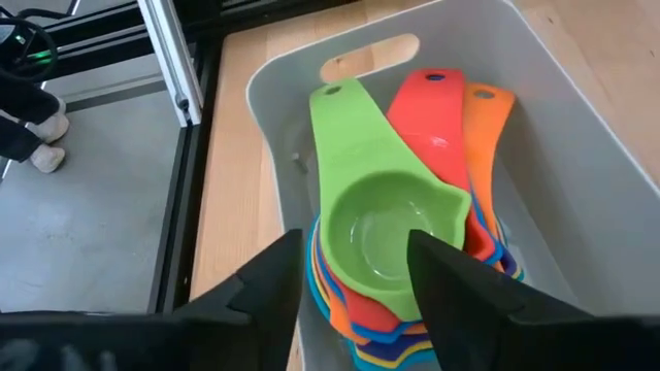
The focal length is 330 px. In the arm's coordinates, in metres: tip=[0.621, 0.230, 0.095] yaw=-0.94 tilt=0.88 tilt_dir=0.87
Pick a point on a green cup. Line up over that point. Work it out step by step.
Green cup: pixel (383, 227)
Going straight down, the gripper lands at: (369, 252)
Gap right in the picture ≈ 0.006 m
Gap up in the picture ≈ 0.008 m
Picture right, in the arm's axes = (cos(yaw), sin(yaw)) = (cos(-0.94), sin(-0.94)) = (0.590, -0.808)
Picture up, in the arm's axes = (-sin(yaw), cos(yaw)) = (0.808, 0.590)
Move = gap right × picture right + gap up × picture up = 0.006 × (0.590, -0.808) + 0.008 × (0.808, 0.590) = (0.010, 0.000) m
Target = tip + move = (0.621, 0.230) + (0.010, 0.000) = (0.631, 0.230) m
Length of the move = √(0.010² + 0.000²) = 0.010 m
Lined up before the move (within 0.02 m)? 0.010 < 0.02, so yes
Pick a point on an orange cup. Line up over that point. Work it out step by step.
Orange cup: pixel (490, 134)
Going straight down, the gripper lands at: (369, 252)
Gap right in the picture ≈ 0.053 m
Gap up in the picture ≈ 0.049 m
Picture right, in the arm's axes = (cos(yaw), sin(yaw)) = (cos(-0.94), sin(-0.94)) = (0.590, -0.808)
Picture up, in the arm's axes = (-sin(yaw), cos(yaw)) = (0.808, 0.590)
Move = gap right × picture right + gap up × picture up = 0.053 × (0.590, -0.808) + 0.049 × (0.808, 0.590) = (0.071, -0.014) m
Target = tip + move = (0.621, 0.230) + (0.071, -0.014) = (0.692, 0.216) m
Length of the move = √(0.071² + (-0.014)²) = 0.072 m
Lined up before the move (within 0.02 m)? 0.072 ≥ 0.02, so no
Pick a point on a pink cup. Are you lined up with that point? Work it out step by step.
Pink cup: pixel (433, 113)
Going straight down, the gripper lands at: (369, 252)
Gap right in the picture ≈ 0.031 m
Gap up in the picture ≈ 0.061 m
Picture right, in the arm's axes = (cos(yaw), sin(yaw)) = (cos(-0.94), sin(-0.94)) = (0.590, -0.808)
Picture up, in the arm's axes = (-sin(yaw), cos(yaw)) = (0.808, 0.590)
Move = gap right × picture right + gap up × picture up = 0.031 × (0.590, -0.808) + 0.061 × (0.808, 0.590) = (0.068, 0.011) m
Target = tip + move = (0.621, 0.230) + (0.068, 0.011) = (0.689, 0.241) m
Length of the move = √(0.068² + 0.011²) = 0.069 m
Lined up (within 0.02 m)? 0.069 ≥ 0.02, so no
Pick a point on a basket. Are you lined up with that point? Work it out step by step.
Basket: pixel (578, 186)
Going straight down, the gripper lands at: (369, 252)
Gap right in the picture ≈ 0.088 m
Gap up in the picture ≈ 0.030 m
Picture right, in the arm's axes = (cos(yaw), sin(yaw)) = (cos(-0.94), sin(-0.94)) = (0.590, -0.808)
Picture up, in the arm's axes = (-sin(yaw), cos(yaw)) = (0.808, 0.590)
Move = gap right × picture right + gap up × picture up = 0.088 × (0.590, -0.808) + 0.030 × (0.808, 0.590) = (0.076, -0.053) m
Target = tip + move = (0.621, 0.230) + (0.076, -0.053) = (0.697, 0.177) m
Length of the move = √(0.076² + (-0.053)²) = 0.093 m
Lined up (within 0.02 m)? 0.093 ≥ 0.02, so no
